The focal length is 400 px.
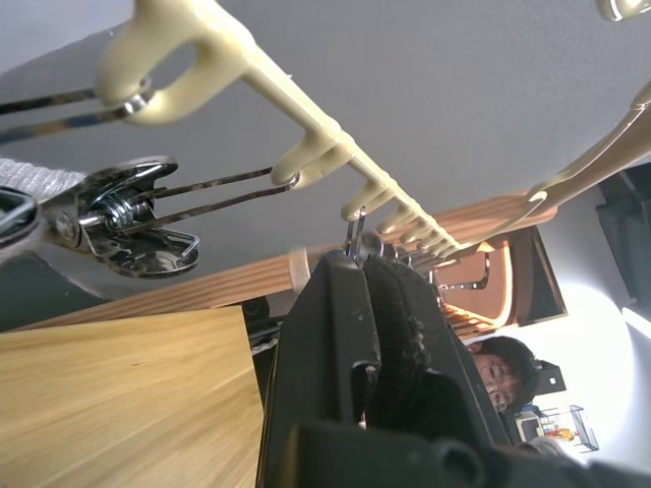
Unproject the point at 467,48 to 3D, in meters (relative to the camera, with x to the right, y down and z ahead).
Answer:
(0.140, -0.190, 0.388)

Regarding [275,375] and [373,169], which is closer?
[275,375]

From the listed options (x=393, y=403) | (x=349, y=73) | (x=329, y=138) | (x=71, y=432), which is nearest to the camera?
(x=393, y=403)

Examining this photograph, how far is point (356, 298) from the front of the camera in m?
0.073

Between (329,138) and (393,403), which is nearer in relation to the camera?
(393,403)

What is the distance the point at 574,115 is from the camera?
425 millimetres

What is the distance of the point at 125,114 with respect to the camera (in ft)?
0.324

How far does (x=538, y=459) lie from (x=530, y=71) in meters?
0.433

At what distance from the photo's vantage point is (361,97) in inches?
17.68

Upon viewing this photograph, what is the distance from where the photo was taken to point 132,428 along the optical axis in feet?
1.128

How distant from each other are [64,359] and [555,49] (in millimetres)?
502

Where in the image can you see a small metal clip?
[354, 239]

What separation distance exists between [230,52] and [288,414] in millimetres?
86

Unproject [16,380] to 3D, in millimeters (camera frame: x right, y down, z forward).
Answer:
(-214, 96, 277)

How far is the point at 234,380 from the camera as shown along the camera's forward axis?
20.30 inches

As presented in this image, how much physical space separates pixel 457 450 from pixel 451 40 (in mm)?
418

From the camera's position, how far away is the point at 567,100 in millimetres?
410

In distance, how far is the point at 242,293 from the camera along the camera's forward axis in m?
0.561
